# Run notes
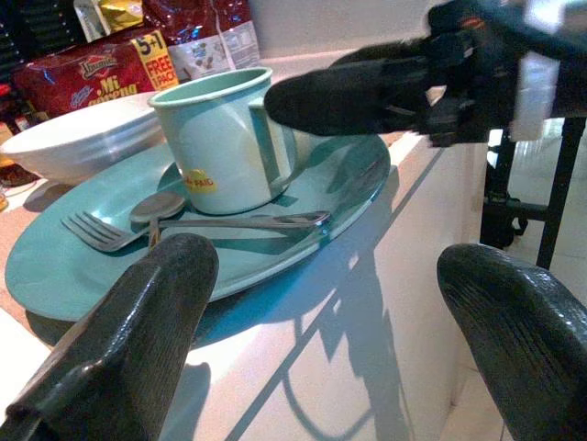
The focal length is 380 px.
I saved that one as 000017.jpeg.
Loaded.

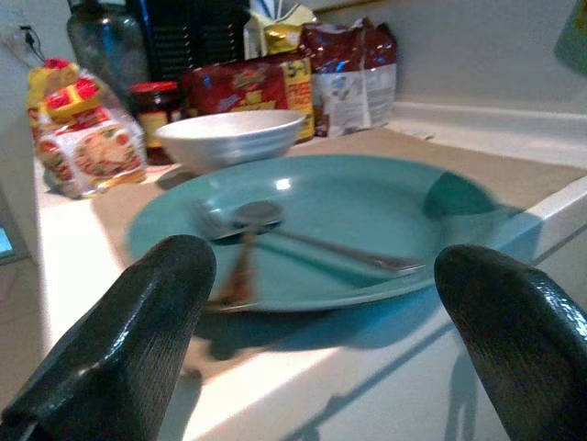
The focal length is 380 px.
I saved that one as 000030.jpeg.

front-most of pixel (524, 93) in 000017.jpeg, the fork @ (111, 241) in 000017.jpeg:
pixel (524, 93) in 000017.jpeg
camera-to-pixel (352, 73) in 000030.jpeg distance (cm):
56.6
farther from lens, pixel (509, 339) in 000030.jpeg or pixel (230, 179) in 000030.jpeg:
pixel (230, 179) in 000030.jpeg
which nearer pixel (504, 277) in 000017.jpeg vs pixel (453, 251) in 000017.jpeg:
pixel (504, 277) in 000017.jpeg
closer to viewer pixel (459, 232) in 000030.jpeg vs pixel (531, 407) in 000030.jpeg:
pixel (531, 407) in 000030.jpeg
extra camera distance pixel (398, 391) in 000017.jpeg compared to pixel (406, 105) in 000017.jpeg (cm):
30.4
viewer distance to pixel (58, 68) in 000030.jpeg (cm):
40.0
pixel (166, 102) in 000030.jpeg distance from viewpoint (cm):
49.8
